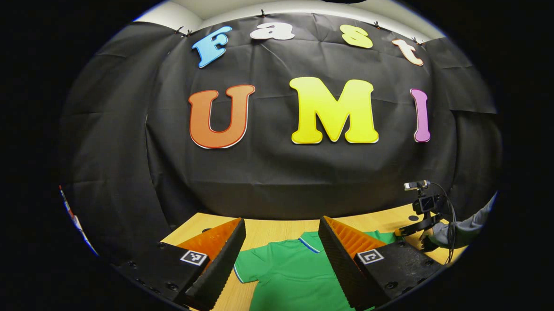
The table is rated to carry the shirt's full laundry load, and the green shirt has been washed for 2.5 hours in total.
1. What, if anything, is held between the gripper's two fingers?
Nothing is held between the fingers; the gripper is open.
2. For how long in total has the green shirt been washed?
2.5 hours
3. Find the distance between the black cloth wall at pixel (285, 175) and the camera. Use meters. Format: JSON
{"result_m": 0.537}
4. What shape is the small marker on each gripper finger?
Square
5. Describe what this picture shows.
An open two-fingered gripper is above a green shirt on a wooden table, with colourful letters spelling "Fast UMI" on a black cloth backdrop.
